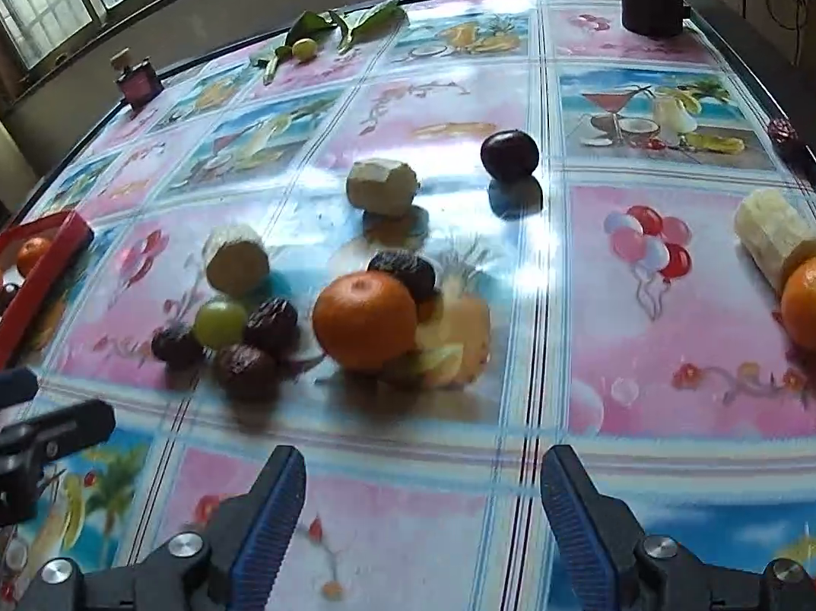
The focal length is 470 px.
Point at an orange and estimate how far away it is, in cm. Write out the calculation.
Position in the image: (364, 318)
Opposite edges: (321, 347), (408, 292)
Apparent span = sqrt((408 - 321)**2 + (347 - 292)**2) = 103 px
True span ~ 3.6 cm
Distance from the camera = focal length * true span / apparent span = 470 * 3.6 / 103 = 16.4 cm
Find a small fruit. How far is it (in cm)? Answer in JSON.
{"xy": [30, 253], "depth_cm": 27.4}
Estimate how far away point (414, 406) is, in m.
0.164
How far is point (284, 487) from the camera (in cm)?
9.9
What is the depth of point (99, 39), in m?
1.103
